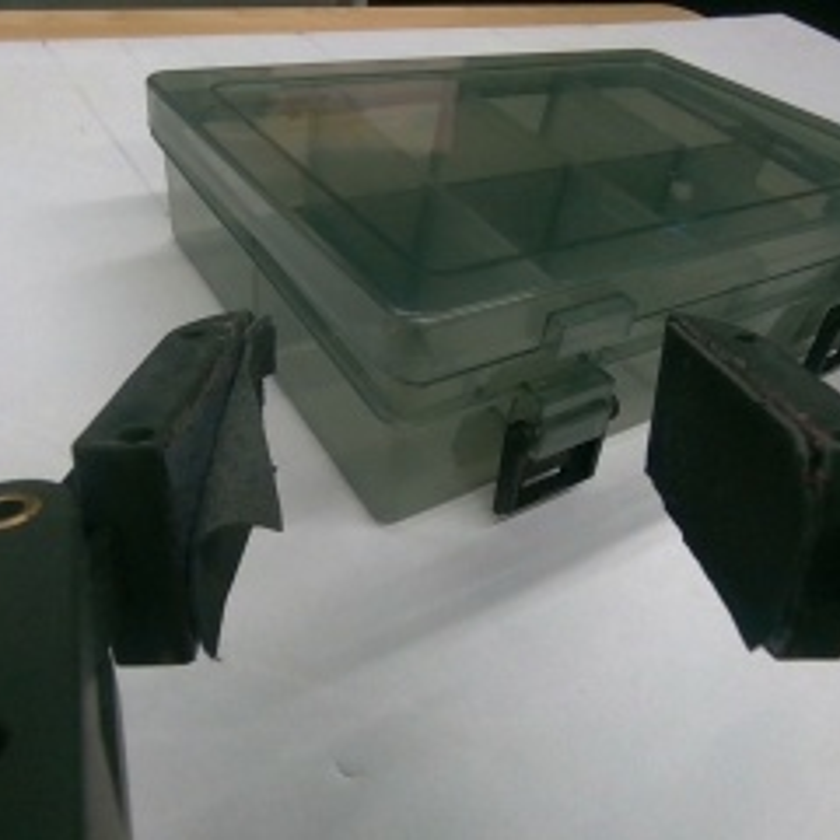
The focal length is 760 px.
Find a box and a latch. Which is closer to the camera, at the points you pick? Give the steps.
Box: pixel (467, 215), depth ~ 18.3 cm
Latch: pixel (565, 404), depth ~ 15.4 cm
Comparison: 15.4 < 18.3
Closer to the camera: latch
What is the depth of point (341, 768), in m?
0.125
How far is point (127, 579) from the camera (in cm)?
7.7
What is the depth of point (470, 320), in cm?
13.1
